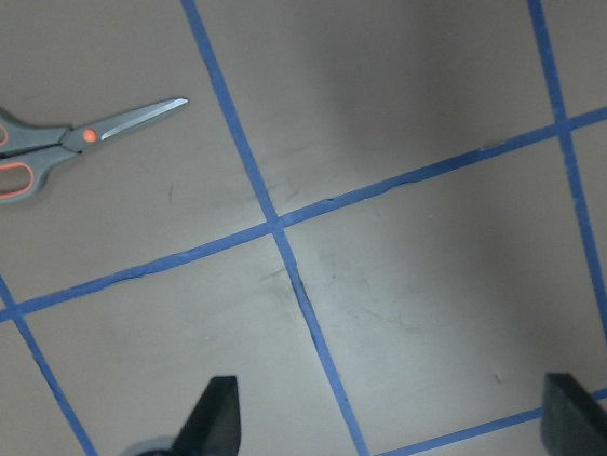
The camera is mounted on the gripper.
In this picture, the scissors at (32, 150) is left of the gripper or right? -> left
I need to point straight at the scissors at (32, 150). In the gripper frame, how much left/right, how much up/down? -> left 26.5 cm and up 7.2 cm
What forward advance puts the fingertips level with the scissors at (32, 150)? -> approximately 24.3 cm
